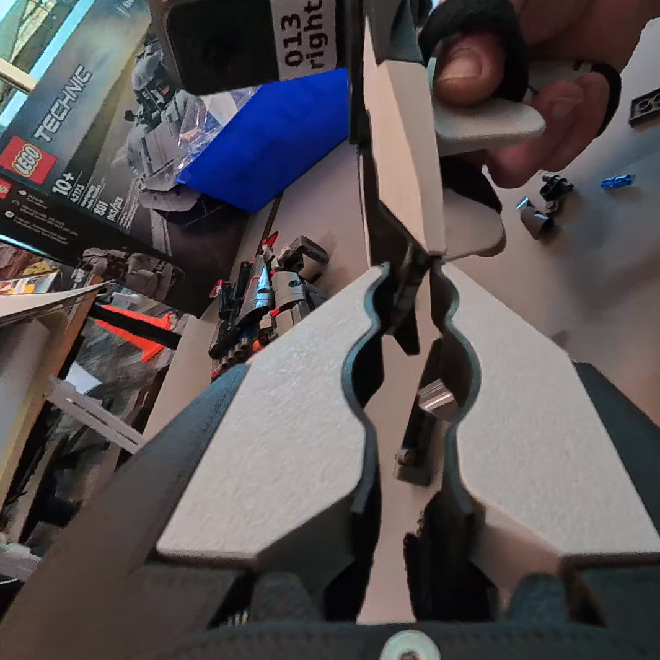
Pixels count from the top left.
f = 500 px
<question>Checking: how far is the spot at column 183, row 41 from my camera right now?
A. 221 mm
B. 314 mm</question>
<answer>A</answer>
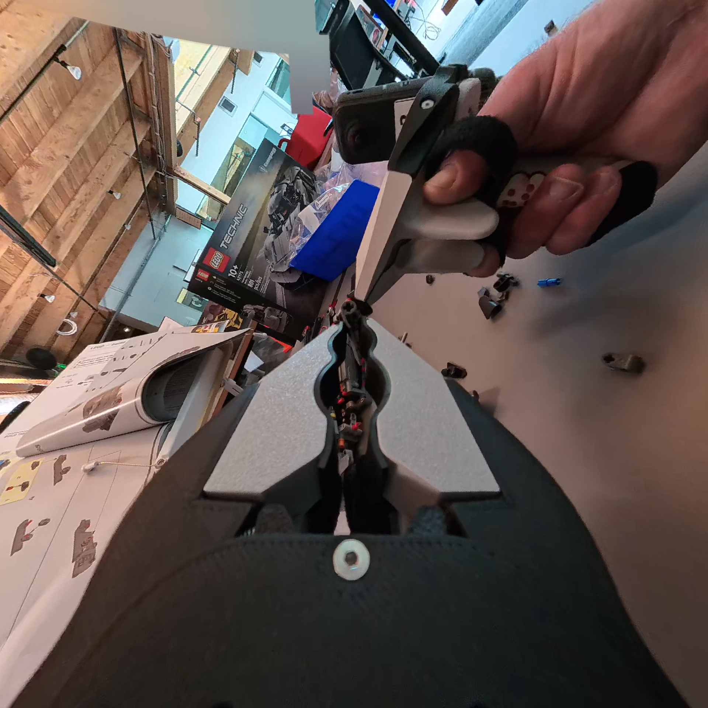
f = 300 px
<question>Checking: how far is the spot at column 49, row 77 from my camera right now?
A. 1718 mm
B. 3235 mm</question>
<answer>B</answer>
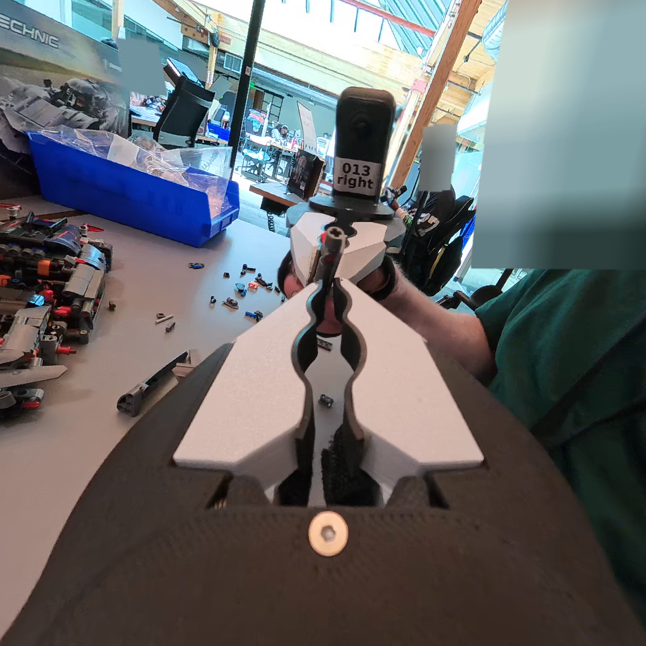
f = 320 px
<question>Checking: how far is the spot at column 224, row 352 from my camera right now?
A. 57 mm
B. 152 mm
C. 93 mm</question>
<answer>C</answer>
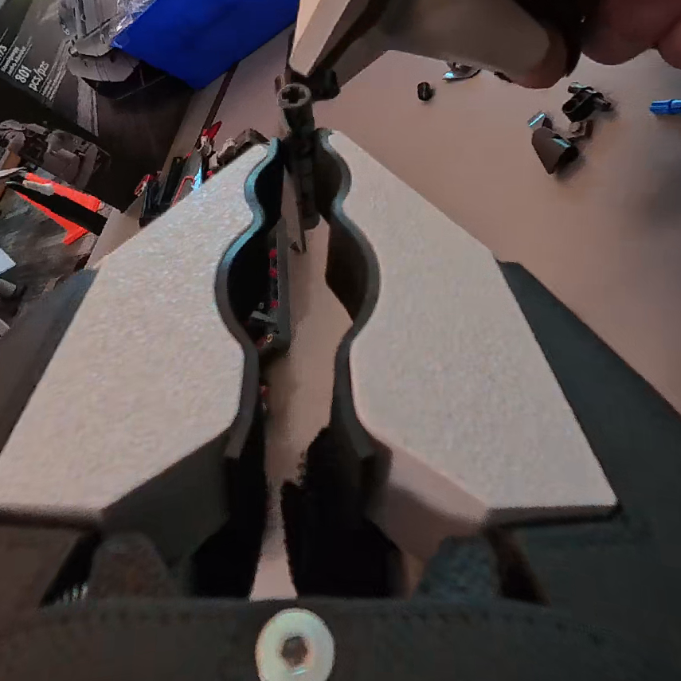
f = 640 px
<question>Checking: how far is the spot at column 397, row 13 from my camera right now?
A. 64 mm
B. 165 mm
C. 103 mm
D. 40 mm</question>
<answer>B</answer>
